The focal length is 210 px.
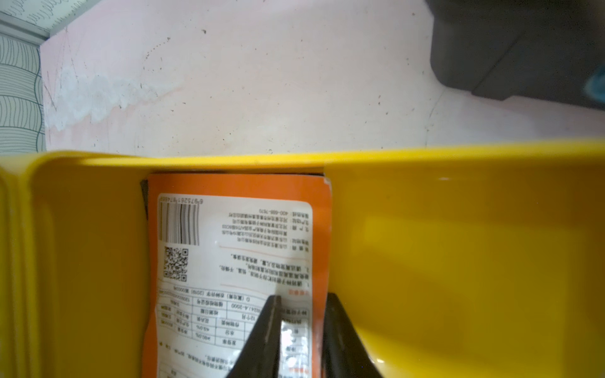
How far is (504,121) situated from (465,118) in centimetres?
1.9

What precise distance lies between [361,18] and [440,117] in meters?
0.090

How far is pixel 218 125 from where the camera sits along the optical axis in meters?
0.224

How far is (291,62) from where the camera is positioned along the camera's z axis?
0.186 metres

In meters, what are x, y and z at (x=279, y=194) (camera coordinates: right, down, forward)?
(-0.010, 0.004, 0.101)

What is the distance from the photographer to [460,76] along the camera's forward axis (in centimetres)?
11.5

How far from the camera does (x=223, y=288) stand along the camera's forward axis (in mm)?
110

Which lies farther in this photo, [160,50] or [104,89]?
[104,89]

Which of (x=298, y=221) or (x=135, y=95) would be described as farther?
(x=135, y=95)

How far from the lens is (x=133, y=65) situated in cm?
29.2

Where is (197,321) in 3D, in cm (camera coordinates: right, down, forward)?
(-5.5, 6.8, 11.4)

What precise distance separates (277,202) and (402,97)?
0.115 m

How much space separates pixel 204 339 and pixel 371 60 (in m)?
0.199

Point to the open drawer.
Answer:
(458,245)

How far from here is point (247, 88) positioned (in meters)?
0.207

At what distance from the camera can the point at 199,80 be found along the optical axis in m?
0.235

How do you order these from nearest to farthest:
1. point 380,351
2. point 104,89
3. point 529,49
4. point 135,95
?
1. point 529,49
2. point 380,351
3. point 135,95
4. point 104,89

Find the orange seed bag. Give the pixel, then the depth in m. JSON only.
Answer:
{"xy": [235, 235], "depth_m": 0.107}

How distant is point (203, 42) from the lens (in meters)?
0.232
